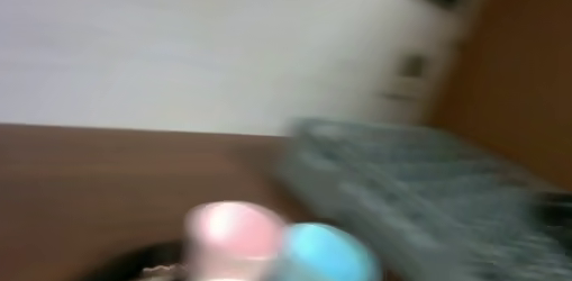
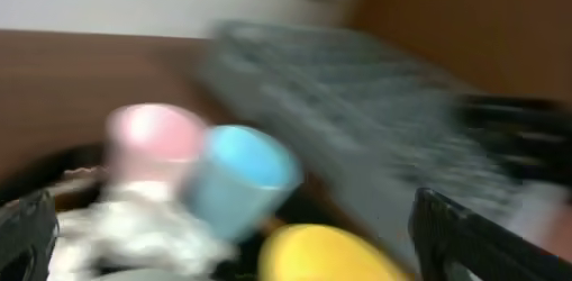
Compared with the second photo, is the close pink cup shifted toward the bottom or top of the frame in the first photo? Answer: bottom
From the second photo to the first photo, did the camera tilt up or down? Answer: up
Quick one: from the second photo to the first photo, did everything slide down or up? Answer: down
